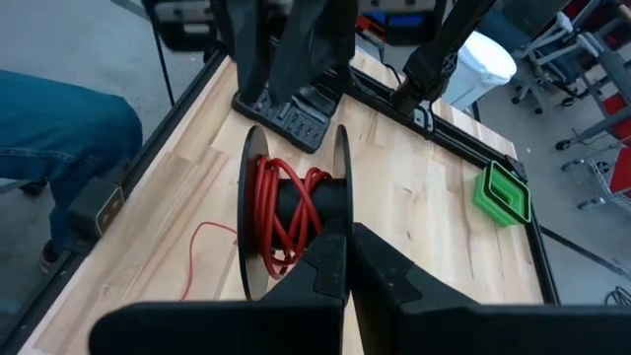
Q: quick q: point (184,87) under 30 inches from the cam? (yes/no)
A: no
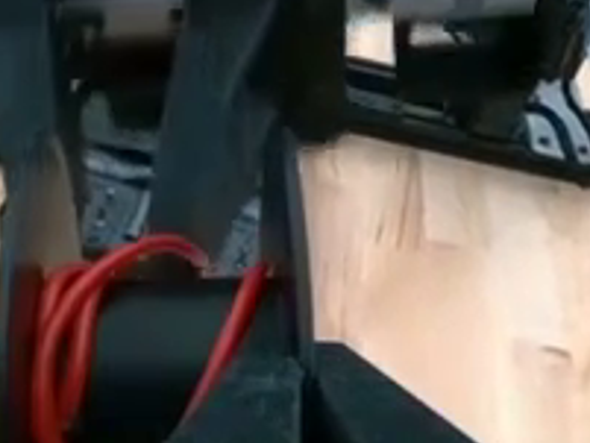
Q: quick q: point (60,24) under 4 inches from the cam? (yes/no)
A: no
